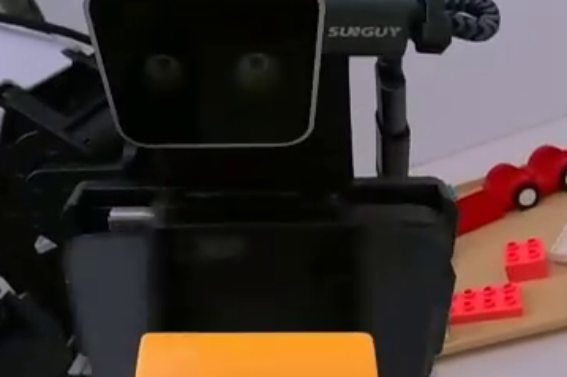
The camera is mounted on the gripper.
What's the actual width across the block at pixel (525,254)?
Roughly 3.1 cm
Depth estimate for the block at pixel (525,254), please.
Roughly 51.8 cm
